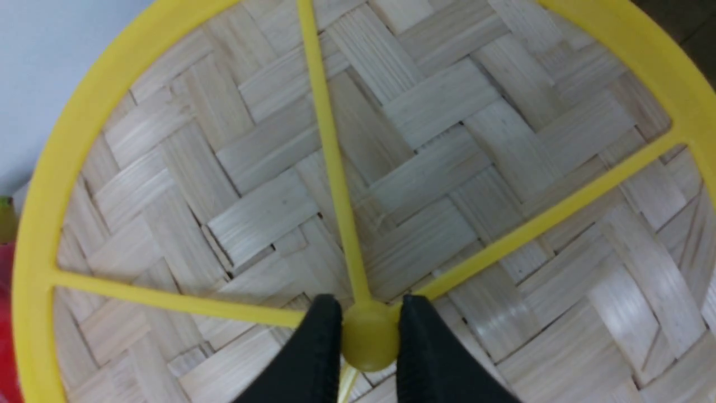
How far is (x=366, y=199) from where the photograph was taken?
0.140m

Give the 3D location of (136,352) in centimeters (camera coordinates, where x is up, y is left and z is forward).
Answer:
(-4.1, 6.4, 14.5)

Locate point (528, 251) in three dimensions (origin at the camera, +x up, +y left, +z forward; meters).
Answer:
(-0.011, -0.042, 0.126)

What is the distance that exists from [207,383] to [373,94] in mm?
91

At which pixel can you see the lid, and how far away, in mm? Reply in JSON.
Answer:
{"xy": [424, 111], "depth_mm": 133}

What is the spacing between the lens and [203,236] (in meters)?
0.146

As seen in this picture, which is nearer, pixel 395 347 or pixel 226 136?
pixel 395 347

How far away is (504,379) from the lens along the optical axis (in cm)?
12.4

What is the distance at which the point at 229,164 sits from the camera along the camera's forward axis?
0.482 feet

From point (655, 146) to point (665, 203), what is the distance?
0.57 inches

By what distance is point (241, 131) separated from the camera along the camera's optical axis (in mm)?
147

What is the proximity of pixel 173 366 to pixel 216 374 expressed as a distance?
0.045 feet

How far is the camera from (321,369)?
8.4 cm

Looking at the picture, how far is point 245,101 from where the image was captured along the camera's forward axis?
0.148m

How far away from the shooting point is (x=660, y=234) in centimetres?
12.5

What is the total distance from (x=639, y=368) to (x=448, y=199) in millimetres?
61

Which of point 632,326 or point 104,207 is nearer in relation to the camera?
point 632,326
